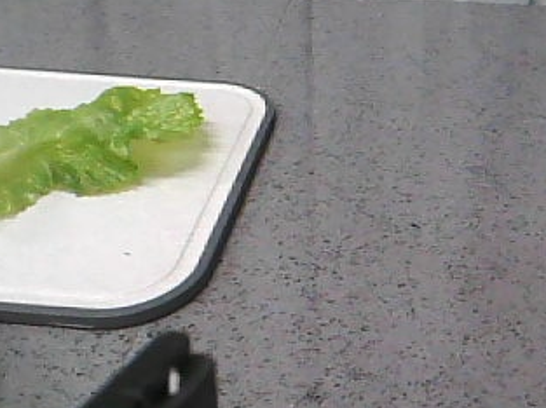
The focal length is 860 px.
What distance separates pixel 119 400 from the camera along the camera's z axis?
0.10 metres

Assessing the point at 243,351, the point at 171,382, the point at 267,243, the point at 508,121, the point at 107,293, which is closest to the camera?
the point at 171,382

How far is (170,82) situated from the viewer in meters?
0.62

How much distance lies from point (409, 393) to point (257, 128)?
0.24 meters

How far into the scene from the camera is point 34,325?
41.7 cm

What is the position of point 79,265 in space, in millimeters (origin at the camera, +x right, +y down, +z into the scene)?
(-94, 30, 443)

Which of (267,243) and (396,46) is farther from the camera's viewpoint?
(396,46)

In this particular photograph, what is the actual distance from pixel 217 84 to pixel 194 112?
88 millimetres

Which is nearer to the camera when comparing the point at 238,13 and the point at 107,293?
the point at 107,293

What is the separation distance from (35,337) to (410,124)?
0.28 m

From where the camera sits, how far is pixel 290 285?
432 millimetres

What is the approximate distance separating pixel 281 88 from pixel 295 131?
0.07 meters

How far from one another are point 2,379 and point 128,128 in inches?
6.69

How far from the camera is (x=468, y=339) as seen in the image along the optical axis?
39.3 cm

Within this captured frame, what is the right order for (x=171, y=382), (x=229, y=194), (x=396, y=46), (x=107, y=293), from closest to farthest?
(x=171, y=382), (x=107, y=293), (x=229, y=194), (x=396, y=46)

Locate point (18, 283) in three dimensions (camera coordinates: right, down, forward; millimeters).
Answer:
(-120, 37, 432)

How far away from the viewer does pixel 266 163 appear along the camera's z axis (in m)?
0.53

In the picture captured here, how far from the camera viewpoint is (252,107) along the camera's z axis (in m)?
0.58

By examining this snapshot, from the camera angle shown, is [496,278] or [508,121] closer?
[496,278]

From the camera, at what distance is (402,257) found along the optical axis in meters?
0.45

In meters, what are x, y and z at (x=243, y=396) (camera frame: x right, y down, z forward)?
(-0.012, 0.081, 0.371)

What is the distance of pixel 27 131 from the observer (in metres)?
0.52

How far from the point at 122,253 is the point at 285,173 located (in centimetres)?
11.8
